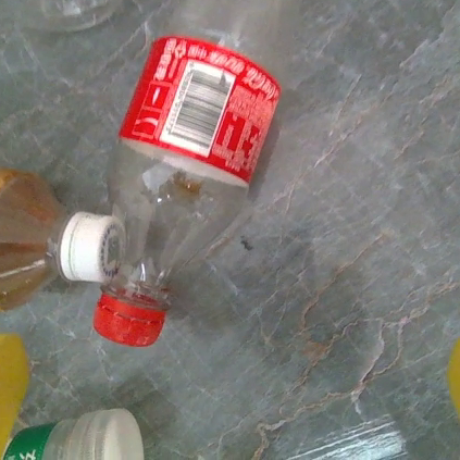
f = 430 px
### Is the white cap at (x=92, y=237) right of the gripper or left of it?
For the white cap at (x=92, y=237), it's left.

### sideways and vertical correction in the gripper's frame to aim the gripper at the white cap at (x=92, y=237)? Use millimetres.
You'd move 61 millimetres left and 21 millimetres down.

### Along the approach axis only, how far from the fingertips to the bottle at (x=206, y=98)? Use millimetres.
About 96 millimetres, forward only.

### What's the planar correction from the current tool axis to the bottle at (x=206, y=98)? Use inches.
Go 0.5 inches left and 1.3 inches up.

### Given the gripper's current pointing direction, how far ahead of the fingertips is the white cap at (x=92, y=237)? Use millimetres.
About 84 millimetres along the axis.

